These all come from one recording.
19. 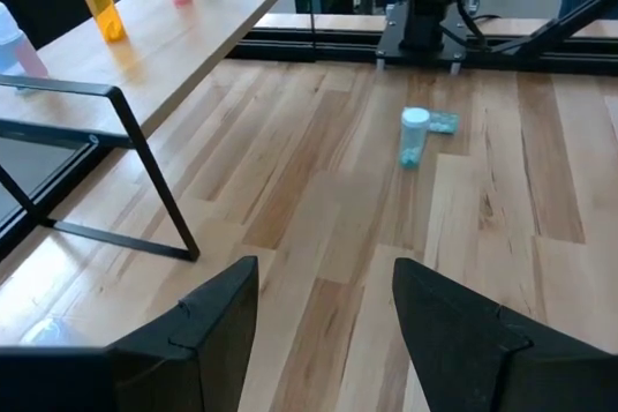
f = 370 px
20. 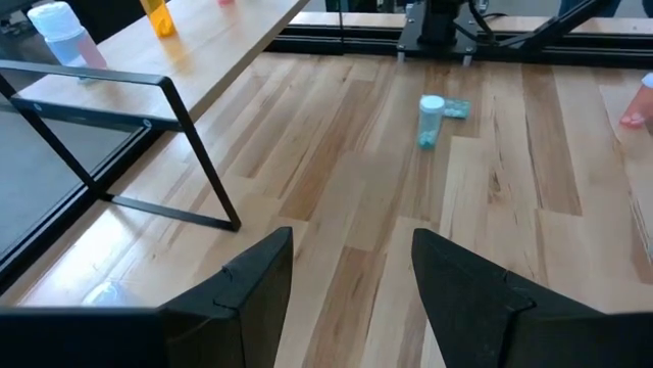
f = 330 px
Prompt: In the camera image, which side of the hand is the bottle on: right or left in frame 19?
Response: left

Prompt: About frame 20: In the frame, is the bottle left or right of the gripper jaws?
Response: left

